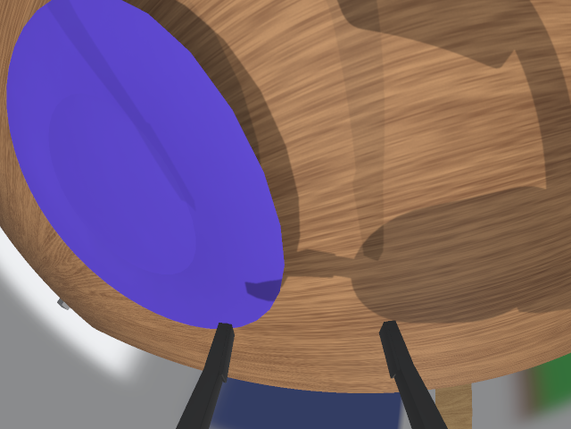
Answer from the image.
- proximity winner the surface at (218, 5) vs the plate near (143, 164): The surface at (218, 5).
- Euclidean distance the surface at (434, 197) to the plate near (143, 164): 14 centimeters.
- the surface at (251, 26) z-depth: 7 centimeters.
